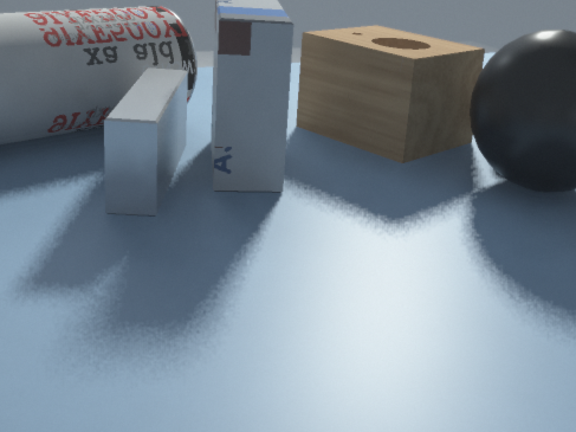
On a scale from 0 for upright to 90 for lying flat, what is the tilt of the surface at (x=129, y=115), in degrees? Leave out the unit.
88
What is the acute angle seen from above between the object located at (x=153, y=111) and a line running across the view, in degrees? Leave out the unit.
90
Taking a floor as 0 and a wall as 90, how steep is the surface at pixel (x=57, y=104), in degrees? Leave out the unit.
76
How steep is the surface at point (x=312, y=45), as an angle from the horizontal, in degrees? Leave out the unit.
90
